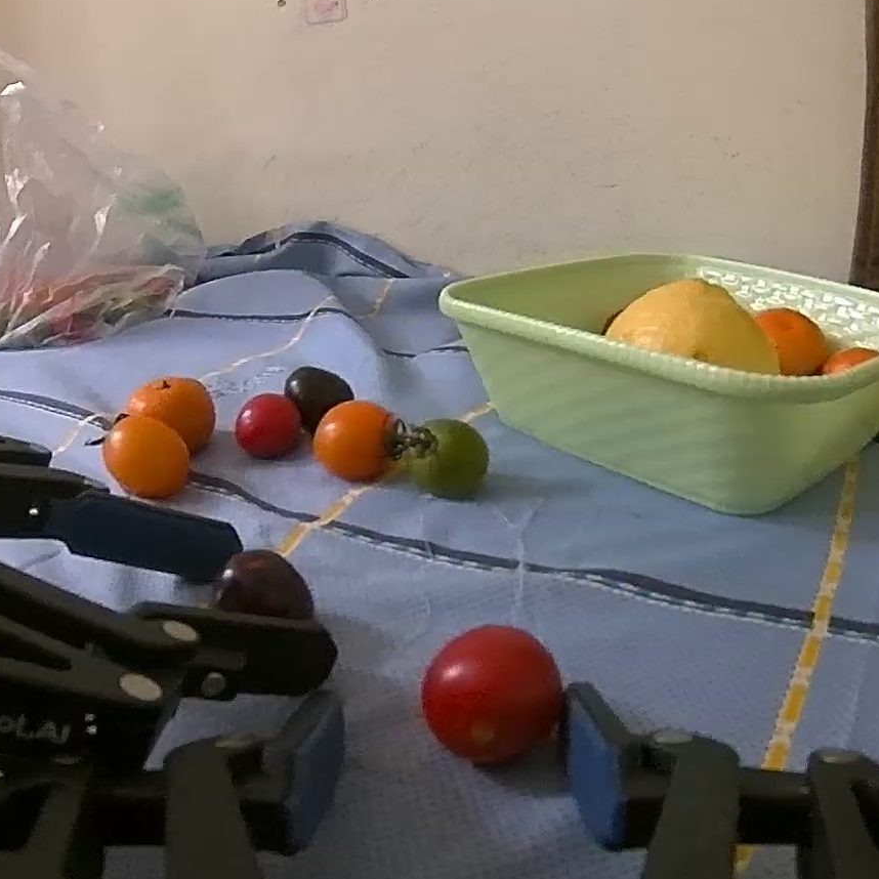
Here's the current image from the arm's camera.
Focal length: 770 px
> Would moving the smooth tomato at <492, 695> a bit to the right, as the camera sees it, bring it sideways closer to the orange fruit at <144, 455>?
no
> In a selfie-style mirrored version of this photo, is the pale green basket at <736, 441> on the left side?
yes
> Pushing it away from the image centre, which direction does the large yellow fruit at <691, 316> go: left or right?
right
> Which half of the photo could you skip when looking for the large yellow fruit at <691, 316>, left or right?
left
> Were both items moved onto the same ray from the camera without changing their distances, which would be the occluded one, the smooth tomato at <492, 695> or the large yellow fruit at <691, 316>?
the large yellow fruit
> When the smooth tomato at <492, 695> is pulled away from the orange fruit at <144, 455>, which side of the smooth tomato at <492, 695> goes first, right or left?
right
